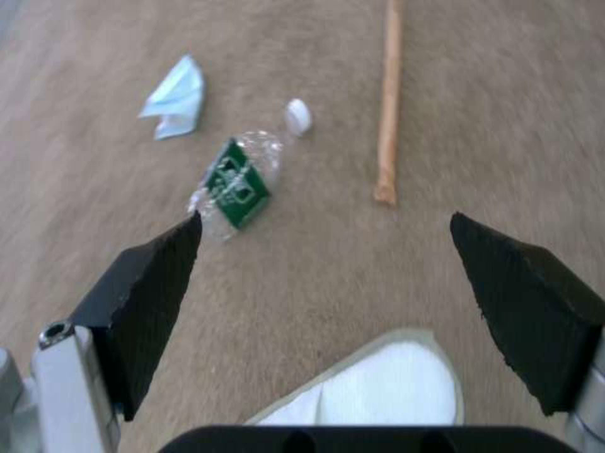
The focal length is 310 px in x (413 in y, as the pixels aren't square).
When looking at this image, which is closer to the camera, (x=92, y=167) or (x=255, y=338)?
(x=255, y=338)

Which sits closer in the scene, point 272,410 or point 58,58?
point 272,410

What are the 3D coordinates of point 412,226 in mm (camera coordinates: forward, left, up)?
(326, -116, 2)

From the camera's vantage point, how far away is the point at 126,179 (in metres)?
0.485

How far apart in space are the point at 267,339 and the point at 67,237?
1.249ft

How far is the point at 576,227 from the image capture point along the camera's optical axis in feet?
0.920

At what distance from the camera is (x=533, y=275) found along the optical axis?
8.4 cm

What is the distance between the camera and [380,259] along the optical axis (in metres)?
0.326

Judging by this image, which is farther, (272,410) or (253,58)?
(253,58)

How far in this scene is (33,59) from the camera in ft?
2.339

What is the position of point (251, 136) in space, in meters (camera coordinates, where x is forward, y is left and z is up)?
(0.432, 0.075, 0.098)

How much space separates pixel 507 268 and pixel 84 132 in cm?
67.8

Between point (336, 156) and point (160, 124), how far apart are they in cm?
30.4

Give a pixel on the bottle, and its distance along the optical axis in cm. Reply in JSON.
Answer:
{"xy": [238, 182], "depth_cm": 35.6}

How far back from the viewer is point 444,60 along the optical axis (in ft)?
1.240

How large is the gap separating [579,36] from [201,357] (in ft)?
1.650

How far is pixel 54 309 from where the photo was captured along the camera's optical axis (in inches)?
17.54

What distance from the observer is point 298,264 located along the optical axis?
0.352 m
